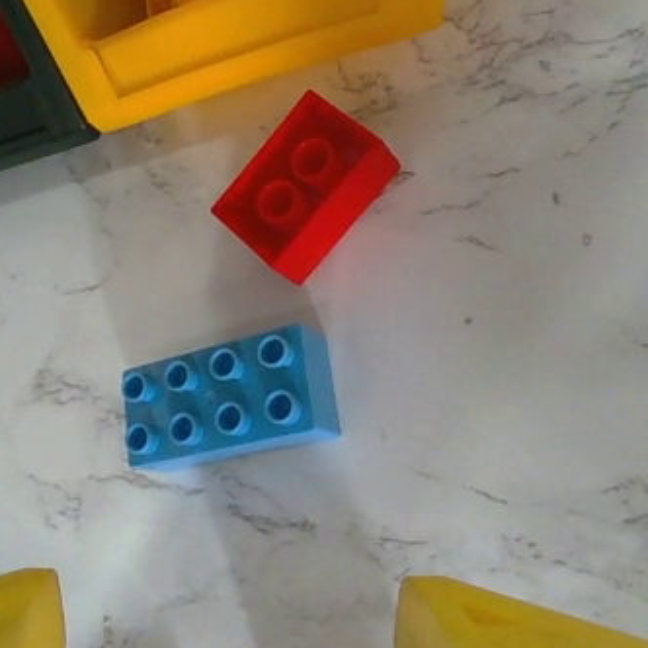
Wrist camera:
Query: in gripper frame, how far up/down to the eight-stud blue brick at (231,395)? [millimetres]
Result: The up/down move of the end effector in its own frame that lines it up with the eight-stud blue brick at (231,395) is 43 mm down.
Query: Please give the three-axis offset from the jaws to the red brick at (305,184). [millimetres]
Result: Move 21 mm to the right, 12 mm up and 155 mm forward.
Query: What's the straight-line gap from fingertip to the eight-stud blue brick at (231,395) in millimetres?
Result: It measures 132 mm.
